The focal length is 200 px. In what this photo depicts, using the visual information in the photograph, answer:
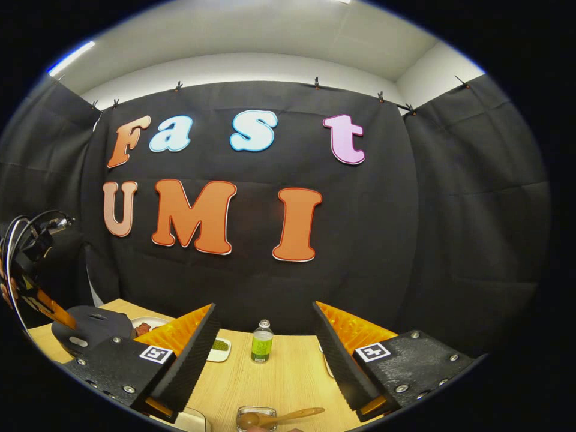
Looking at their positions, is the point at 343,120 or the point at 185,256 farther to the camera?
the point at 343,120

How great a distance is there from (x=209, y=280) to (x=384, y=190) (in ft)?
2.886

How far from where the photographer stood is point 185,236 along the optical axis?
0.699 m

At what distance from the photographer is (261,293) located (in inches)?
27.83

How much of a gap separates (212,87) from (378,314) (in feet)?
5.125

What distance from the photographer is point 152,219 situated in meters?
0.693

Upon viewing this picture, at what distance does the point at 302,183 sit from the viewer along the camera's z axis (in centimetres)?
75.9

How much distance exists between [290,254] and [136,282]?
768 millimetres

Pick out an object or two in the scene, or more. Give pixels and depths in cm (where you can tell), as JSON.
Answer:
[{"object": "bottle", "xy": [261, 342], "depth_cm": 43.4}, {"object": "spoon", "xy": [277, 416]}, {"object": "cooker", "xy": [88, 327]}]

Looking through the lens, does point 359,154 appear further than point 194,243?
Yes

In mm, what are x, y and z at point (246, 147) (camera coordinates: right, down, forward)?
(-168, -326, 749)

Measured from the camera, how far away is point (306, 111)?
80.1cm

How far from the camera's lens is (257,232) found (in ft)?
2.377

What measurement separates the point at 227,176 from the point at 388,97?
136.3 centimetres

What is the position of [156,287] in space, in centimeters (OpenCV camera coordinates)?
(-59.4, 37.7, 67.3)

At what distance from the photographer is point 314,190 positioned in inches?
29.92

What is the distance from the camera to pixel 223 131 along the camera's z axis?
74.7cm
